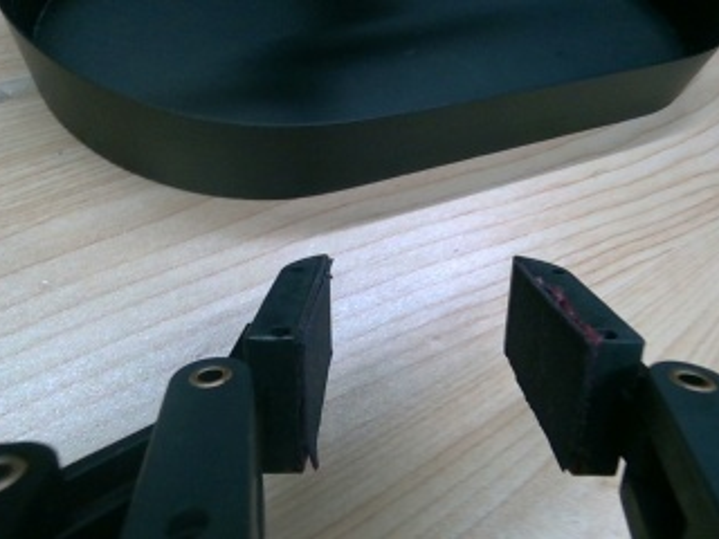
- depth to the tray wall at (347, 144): 138 mm
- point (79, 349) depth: 118 mm
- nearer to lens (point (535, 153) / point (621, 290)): point (621, 290)
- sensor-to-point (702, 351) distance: 146 mm
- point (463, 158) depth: 171 mm
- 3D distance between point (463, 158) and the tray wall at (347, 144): 53 mm
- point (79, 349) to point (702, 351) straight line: 175 mm
